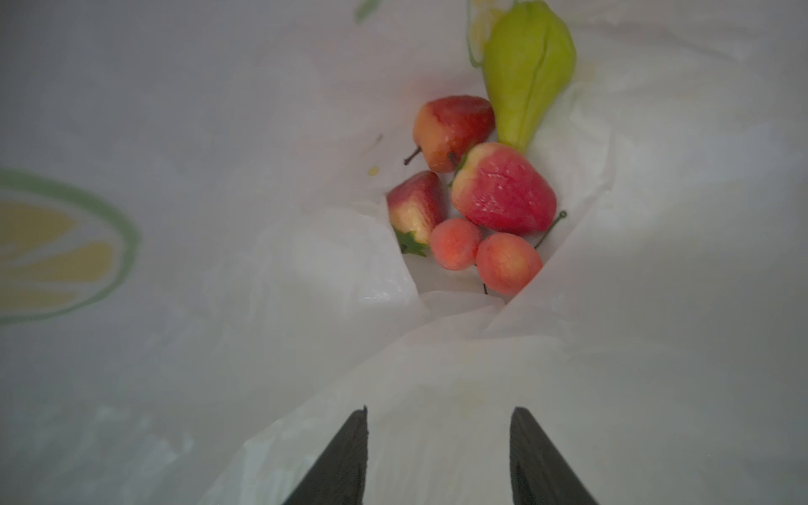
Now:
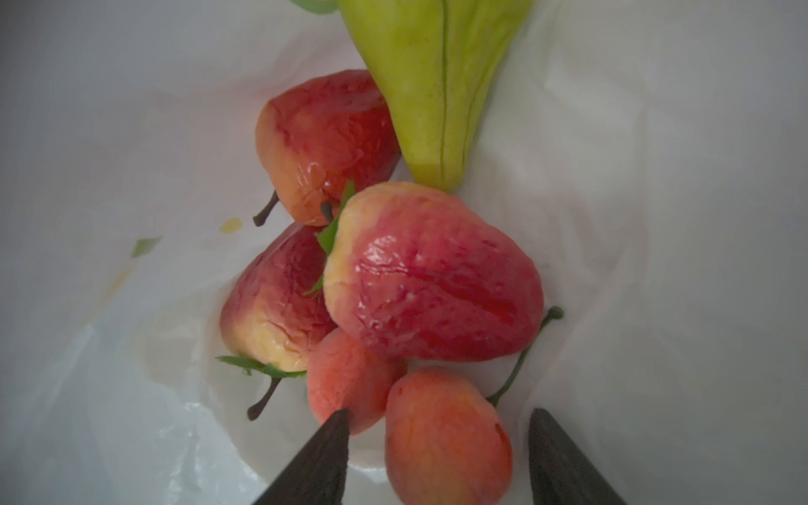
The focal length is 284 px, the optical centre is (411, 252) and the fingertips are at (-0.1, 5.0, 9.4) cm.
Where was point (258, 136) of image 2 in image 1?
[419, 117]
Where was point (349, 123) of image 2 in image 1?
[470, 116]
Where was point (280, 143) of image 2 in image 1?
[435, 120]
